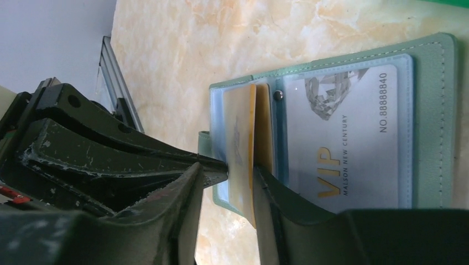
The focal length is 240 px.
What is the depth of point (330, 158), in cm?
11.8
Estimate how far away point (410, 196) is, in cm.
9.5
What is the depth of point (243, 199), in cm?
16.5
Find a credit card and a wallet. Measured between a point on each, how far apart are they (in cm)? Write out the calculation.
Credit card: at (349, 131), depth ≈ 11.1 cm
Wallet: at (432, 49), depth ≈ 9.3 cm
Offset across the image ≈ 4.0 cm
Depth offset = 11.1 - 9.3 = 1.8 cm
Straight-line distance = √(offset across the image² + depth offset²) = √(4.0² + 1.8²) = 4.4 cm
